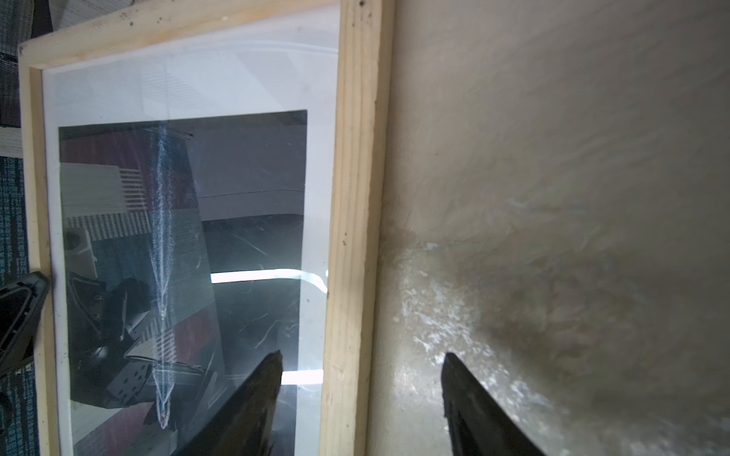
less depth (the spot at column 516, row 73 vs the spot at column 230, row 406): the spot at column 230, row 406
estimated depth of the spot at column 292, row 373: 0.159 metres
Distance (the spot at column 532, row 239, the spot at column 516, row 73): 0.059 metres
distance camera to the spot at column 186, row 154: 0.171 metres
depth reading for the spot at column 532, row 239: 0.096 metres
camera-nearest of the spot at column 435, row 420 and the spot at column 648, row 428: the spot at column 648, row 428
